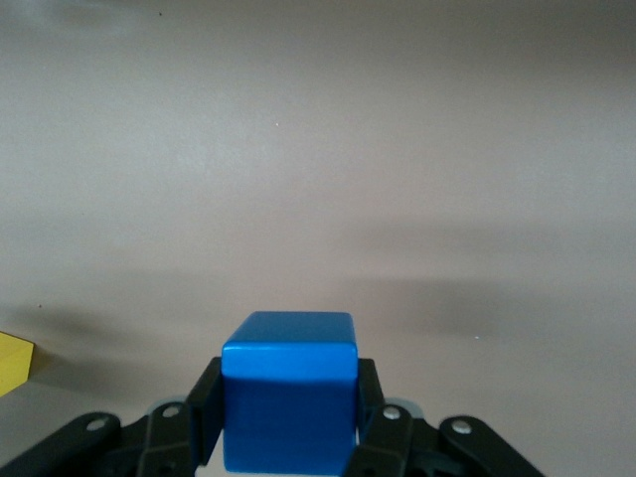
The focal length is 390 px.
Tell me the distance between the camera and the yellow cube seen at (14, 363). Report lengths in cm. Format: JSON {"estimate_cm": 41.1}
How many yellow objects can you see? There is one yellow object, partly cut off at the left edge.
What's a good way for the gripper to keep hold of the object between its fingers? Keep a steady, even pressure on both opposite sides so it doesn't slip or twist.
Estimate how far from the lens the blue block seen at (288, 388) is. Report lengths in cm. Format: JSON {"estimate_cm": 13.8}
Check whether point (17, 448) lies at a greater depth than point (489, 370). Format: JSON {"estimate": true}
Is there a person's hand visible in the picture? No, there isn't.
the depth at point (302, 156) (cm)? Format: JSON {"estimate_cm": 37.6}
